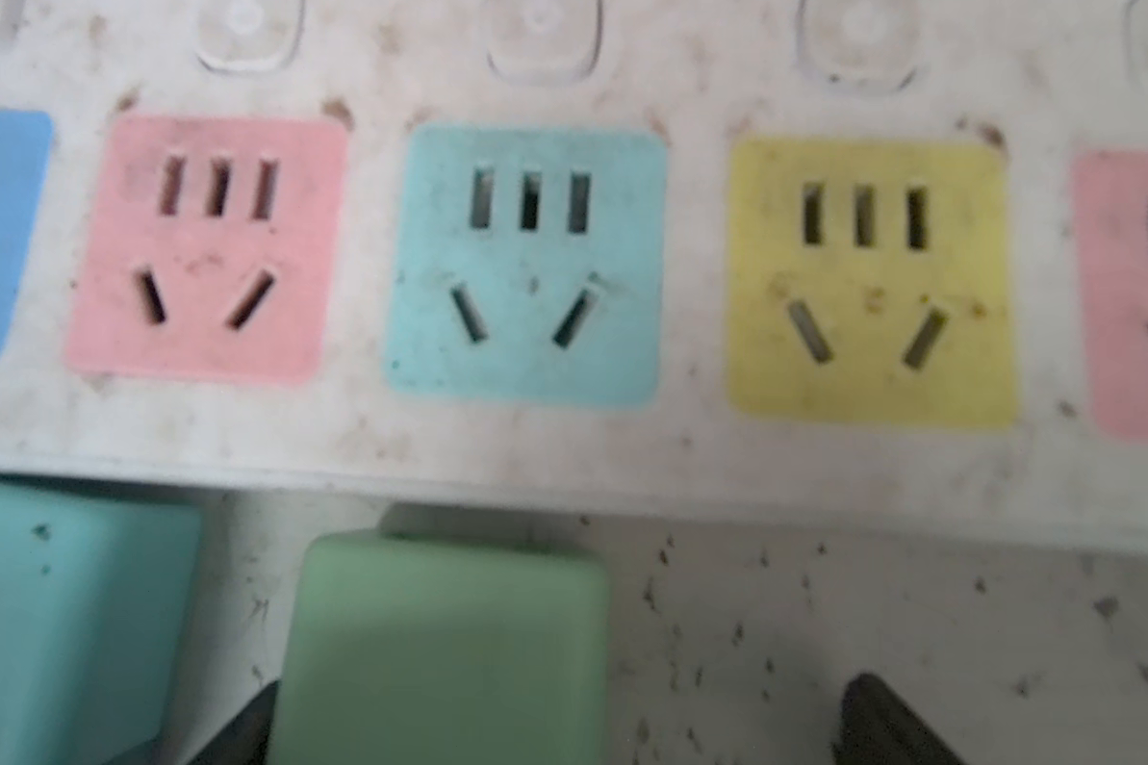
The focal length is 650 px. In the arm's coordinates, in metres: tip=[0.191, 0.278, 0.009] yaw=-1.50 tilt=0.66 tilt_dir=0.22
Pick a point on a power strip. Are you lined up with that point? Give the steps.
Power strip: at (552, 461)
Going straight down, the gripper lands at: (565, 709)
Offset right in the image ≈ 0.000 m
Offset up in the image ≈ 0.033 m
Image right, in the arm's axes = (cos(yaw), sin(yaw)) = (cos(-1.50), sin(-1.50)) = (0.071, -0.997)
Image up, in the arm's axes = (-sin(yaw), cos(yaw)) = (0.997, 0.071)
Move = offset right * image right + offset up * image up = 0.000 * (0.071, -0.997) + 0.033 * (0.997, 0.071) = (0.033, 0.002) m
Target = tip + move = (0.191, 0.278) + (0.033, 0.002) = (0.224, 0.280) m
Distance to move = sqrt(0.033^2 + 0.002^2) = 0.033 m
Lined up (within 0.02 m)? 0.033 >= 0.02, so no
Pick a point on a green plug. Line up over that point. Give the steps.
Green plug: at (432, 723)
Going straight down, the gripper lands at: (565, 709)
Offset right in the image ≈ -0.014 m
Offset up in the image ≈ 0.005 m (as if seen from straight overhead; perspective puts the point's pixel below the landing spot)
Image right, in the arm's axes = (cos(yaw), sin(yaw)) = (cos(-1.50), sin(-1.50)) = (0.071, -0.997)
Image up, in the arm's axes = (-sin(yaw), cos(yaw)) = (0.997, 0.071)
Move = offset right * image right + offset up * image up = -0.014 * (0.071, -0.997) + 0.005 * (0.997, 0.071) = (0.004, 0.014) m
Target = tip + move = (0.191, 0.278) + (0.004, 0.014) = (0.195, 0.292) m
Distance to move = sqrt(0.004^2 + 0.014^2) = 0.015 m
Lined up before the move (within 0.02 m)? 0.015 < 0.02, so yes
